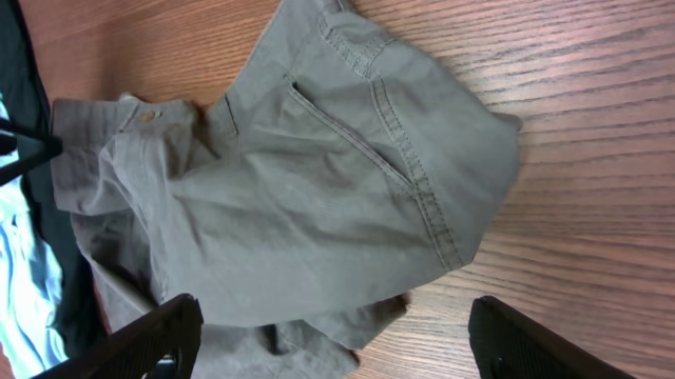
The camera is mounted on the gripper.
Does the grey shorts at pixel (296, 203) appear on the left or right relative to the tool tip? That's left.
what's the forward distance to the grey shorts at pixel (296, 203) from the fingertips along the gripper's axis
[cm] 14.2cm along the approach axis.
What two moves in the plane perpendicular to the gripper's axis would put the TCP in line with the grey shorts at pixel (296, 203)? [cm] Go 2.7cm to the left and 3.9cm down.
